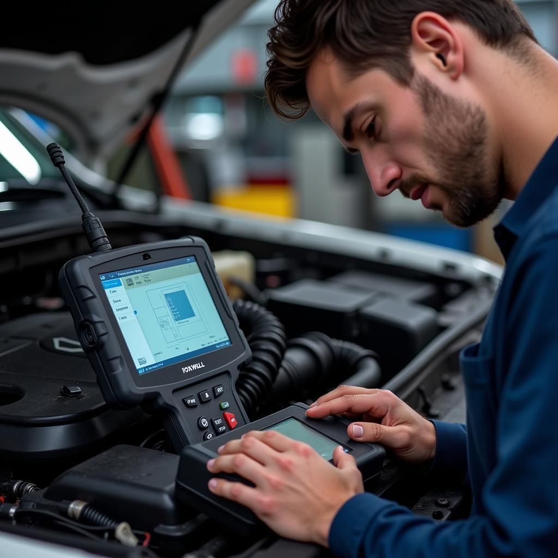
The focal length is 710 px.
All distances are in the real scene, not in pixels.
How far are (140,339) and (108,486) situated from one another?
0.24m

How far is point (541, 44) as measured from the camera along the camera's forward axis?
1148 millimetres

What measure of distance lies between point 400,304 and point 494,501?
1.20 meters

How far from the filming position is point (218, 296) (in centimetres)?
129

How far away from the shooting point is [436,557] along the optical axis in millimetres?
842

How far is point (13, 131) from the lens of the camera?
2.56m

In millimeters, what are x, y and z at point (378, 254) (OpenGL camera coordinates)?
(362, 88, -2570)

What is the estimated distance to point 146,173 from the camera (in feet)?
14.7

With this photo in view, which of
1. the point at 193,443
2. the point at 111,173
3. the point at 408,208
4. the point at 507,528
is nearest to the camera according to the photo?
the point at 507,528

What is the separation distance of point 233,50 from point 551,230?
39.8ft

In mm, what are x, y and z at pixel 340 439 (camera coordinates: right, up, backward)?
(97, -251, -1113)

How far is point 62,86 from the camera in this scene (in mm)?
2350

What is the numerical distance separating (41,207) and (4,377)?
933 millimetres

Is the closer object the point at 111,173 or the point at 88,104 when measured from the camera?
the point at 88,104

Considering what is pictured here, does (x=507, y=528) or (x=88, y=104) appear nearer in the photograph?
(x=507, y=528)

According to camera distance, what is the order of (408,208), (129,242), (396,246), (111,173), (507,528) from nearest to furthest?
(507,528)
(129,242)
(396,246)
(111,173)
(408,208)

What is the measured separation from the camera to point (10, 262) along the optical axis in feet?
5.90

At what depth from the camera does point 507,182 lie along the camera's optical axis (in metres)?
1.07

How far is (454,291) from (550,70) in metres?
1.45

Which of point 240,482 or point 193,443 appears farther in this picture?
point 193,443

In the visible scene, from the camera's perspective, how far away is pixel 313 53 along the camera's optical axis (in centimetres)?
111

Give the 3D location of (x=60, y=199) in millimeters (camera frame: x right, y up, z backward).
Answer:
(-685, 251, -2230)

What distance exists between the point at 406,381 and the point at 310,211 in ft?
18.9
